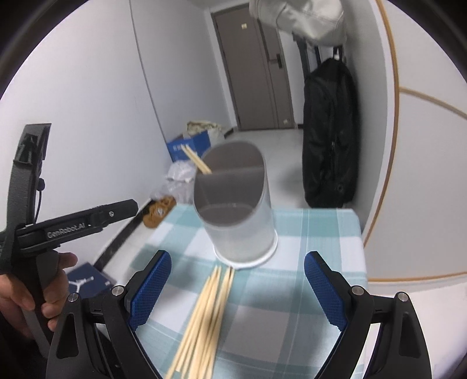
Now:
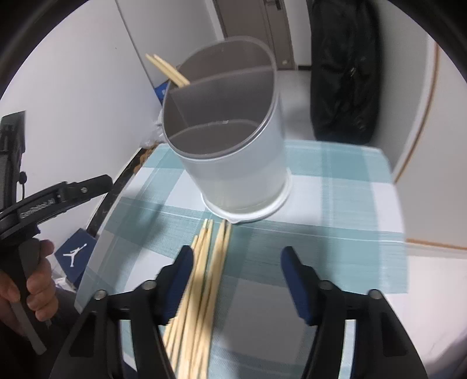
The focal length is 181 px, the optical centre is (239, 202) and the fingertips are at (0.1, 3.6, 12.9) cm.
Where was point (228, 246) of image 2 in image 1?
[231, 284]
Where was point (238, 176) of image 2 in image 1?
[241, 239]
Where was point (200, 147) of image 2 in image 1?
[217, 219]
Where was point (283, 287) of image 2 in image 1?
[271, 310]
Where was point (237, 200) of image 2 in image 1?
[240, 254]
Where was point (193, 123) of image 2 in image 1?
[212, 202]
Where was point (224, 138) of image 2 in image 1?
[232, 215]
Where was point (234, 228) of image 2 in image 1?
[236, 273]
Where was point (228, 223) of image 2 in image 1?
[232, 269]
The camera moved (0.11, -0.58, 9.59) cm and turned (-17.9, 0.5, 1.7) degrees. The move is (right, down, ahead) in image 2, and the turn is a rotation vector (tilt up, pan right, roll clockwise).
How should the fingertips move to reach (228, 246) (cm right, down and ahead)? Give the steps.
Same point in image 1: (231, 284)
Lens distortion: too large to triangulate
Depth ≈ 19.6 cm
Right of the camera = (x - centre x) * depth / focal length = (228 - 239) * 19.6 / 181 = -1.2 cm
Down from the camera = (y - centre y) * depth / focal length = (246 - 202) * 19.6 / 181 = 4.8 cm
From the fingertips = (right, down, depth) - fingertips = (-1.2, 4.8, 19.6) - (0.1, 3.6, 12.9) = (-1.3, 1.2, 6.7) cm
Would closing now pinch that exact spot? no
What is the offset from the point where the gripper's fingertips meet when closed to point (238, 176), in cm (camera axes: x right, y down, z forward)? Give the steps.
Same point in image 1: (241, 239)
Lens distortion: small
Without the rotation = (241, 239) rotated by (17.9, -0.5, -1.7) degrees = (240, 182)
Disparity in y = 182 - 176 = 6 px, too small to triangulate
Depth ≈ 14.6 cm
Right of the camera = (x - centre x) * depth / focal length = (238 - 239) * 14.6 / 181 = -0.1 cm
Down from the camera = (y - centre y) * depth / focal length = (176 - 202) * 14.6 / 181 = -2.1 cm
From the fingertips = (right, down, depth) - fingertips = (-0.1, -2.1, 14.6) - (0.1, 3.6, 12.9) = (-0.2, -5.7, 1.7) cm
Would closing now pinch that exact spot? no
